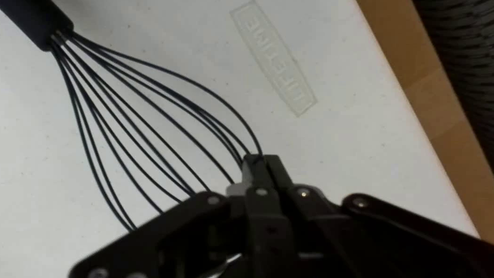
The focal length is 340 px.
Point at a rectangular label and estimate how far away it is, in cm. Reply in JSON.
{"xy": [273, 57], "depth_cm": 21.2}
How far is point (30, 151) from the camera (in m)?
0.248
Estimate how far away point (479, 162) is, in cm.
25.2
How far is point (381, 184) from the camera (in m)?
0.244
